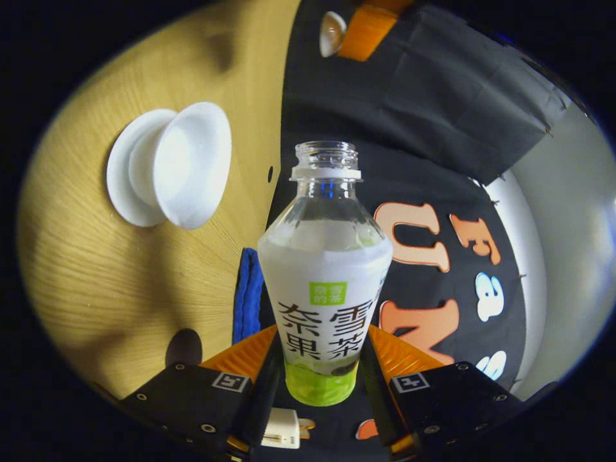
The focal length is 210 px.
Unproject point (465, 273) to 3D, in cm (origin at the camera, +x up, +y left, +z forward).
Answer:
(-19.6, -65.5, 65.5)

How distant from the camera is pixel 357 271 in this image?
66 mm

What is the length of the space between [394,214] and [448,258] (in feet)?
1.012

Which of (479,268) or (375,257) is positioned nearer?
(375,257)

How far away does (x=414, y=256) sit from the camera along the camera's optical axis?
646mm

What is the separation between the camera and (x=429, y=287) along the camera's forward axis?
0.597 meters

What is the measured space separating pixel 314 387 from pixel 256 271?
336 mm

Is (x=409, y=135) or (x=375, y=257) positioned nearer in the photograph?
(x=375, y=257)

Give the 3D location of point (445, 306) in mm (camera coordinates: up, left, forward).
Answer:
(-305, -488, 566)

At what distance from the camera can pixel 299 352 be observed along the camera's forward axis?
0.285 feet

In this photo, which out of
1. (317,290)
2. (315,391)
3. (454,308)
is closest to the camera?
(317,290)

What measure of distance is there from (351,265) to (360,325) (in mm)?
39

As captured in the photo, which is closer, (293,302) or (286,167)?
(293,302)

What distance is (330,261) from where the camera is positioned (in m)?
0.064

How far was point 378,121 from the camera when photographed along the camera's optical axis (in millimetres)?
808

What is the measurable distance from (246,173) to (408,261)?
582 mm

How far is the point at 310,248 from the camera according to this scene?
2.67 inches

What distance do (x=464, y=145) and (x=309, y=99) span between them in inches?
35.90

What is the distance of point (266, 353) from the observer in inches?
3.64

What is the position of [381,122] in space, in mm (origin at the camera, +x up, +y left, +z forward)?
(591, -340, 809)

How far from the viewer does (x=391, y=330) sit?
1.653ft

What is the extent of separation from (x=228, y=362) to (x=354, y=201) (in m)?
0.108

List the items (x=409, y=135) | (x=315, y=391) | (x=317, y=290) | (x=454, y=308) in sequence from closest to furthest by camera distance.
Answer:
(x=317, y=290) < (x=315, y=391) < (x=454, y=308) < (x=409, y=135)
